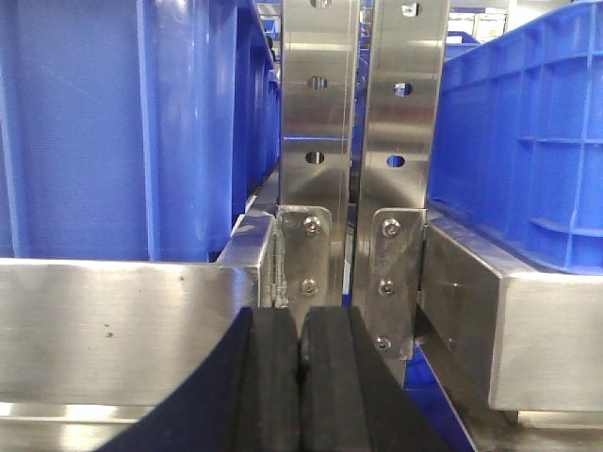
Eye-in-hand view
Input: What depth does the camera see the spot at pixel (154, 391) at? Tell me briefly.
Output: Measured from the camera, the spot at pixel (154, 391) is 0.225 m away.
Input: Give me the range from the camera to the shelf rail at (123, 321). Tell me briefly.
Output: The estimated depth of the shelf rail at (123, 321) from the camera is 0.221 m.
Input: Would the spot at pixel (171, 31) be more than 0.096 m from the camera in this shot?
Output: Yes.
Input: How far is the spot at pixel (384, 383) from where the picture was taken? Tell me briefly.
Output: The spot at pixel (384, 383) is at a depth of 0.083 m.
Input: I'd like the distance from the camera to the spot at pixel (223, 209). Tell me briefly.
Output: From the viewpoint of this photo, the spot at pixel (223, 209) is 0.268 m away.
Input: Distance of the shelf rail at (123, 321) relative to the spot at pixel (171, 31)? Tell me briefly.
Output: From the spot at pixel (171, 31) to the shelf rail at (123, 321) it is 0.140 m.
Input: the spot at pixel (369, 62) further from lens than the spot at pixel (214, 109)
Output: Yes.
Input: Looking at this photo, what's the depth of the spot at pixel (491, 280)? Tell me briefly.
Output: The camera is separated from the spot at pixel (491, 280) by 0.238 m.
